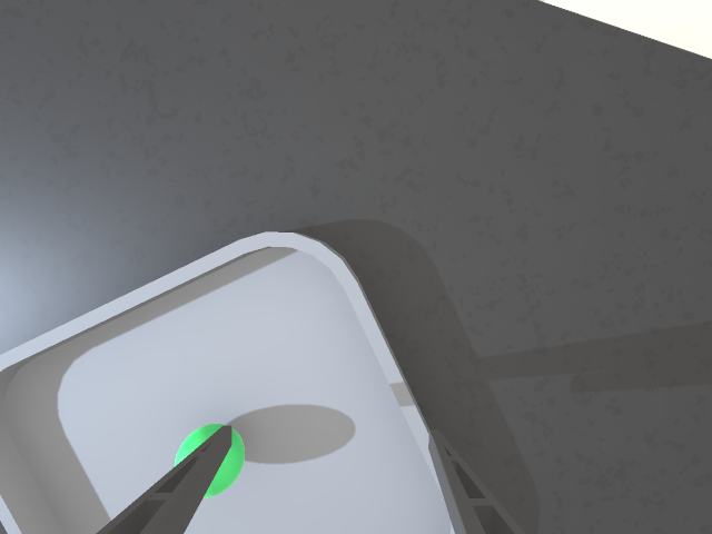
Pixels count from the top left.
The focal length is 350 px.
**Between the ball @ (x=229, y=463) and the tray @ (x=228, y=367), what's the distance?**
About 5 centimetres.

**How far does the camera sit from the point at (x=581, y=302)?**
About 19 centimetres.

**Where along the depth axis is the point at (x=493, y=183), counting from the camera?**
About 19 centimetres.

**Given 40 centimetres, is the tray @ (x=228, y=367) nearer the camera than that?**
Yes.

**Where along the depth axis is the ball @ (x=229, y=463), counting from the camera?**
About 18 centimetres.

